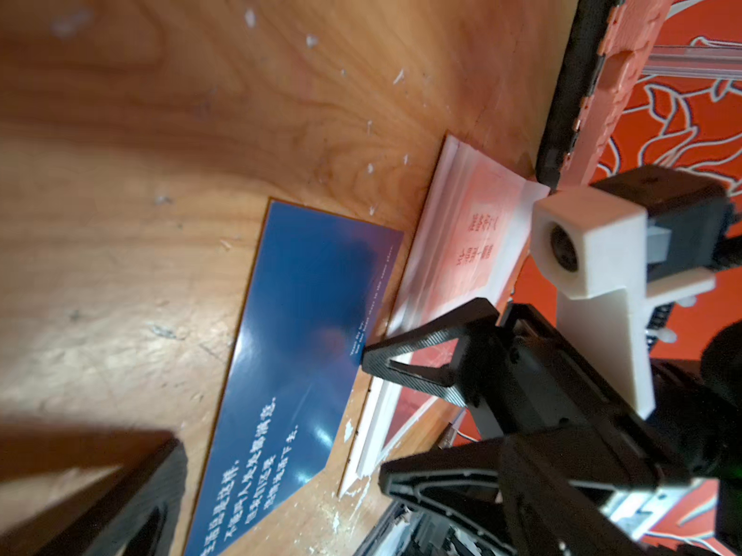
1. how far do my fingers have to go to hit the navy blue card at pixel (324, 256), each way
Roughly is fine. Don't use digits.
One centimetre to the left, four centimetres up and five centimetres forward.
